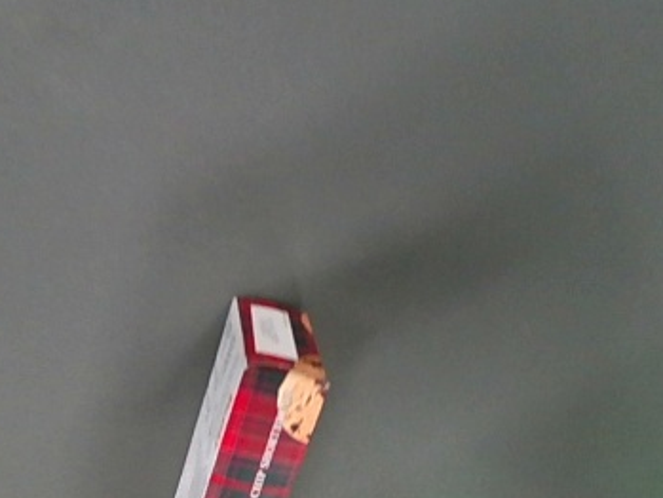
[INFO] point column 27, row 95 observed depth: 0.339 metres
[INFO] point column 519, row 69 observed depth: 0.386 metres
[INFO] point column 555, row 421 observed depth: 0.455 metres
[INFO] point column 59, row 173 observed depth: 0.353 metres
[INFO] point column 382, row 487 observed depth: 0.445 metres
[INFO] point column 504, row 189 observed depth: 0.404 metres
